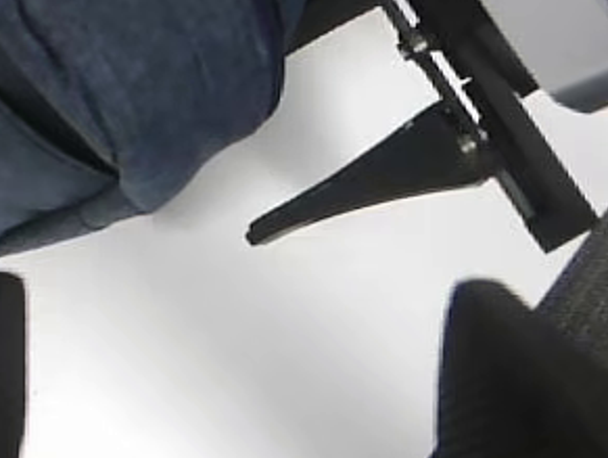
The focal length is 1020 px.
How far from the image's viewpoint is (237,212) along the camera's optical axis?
40.8 centimetres

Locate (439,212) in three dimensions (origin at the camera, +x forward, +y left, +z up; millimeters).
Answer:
(437, -56, 7)

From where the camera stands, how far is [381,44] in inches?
17.19

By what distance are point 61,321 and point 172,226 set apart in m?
0.055

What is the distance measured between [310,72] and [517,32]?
199 mm

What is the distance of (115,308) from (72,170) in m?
0.146

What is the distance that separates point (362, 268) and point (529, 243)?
7.7 cm

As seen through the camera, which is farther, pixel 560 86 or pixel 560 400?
pixel 560 86

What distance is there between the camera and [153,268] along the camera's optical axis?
0.395m

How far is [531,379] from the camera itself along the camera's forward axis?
10.0 cm

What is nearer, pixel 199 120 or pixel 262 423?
pixel 199 120

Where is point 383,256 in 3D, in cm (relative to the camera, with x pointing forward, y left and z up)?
(42.6, -3.2, -1.1)

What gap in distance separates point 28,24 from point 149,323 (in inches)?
9.33

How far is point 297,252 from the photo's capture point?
1.359ft

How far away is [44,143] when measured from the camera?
0.244 metres

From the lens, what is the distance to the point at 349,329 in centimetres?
41.8

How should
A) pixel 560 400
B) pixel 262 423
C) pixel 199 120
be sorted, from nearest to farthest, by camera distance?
pixel 560 400 < pixel 199 120 < pixel 262 423

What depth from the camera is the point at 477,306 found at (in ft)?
0.384

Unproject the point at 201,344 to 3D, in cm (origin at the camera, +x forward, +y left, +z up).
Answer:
(39.8, 3.9, -4.3)

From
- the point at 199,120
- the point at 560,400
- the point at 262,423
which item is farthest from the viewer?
the point at 262,423

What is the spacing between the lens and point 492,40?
25.5 centimetres

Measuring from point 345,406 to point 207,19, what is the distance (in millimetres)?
249
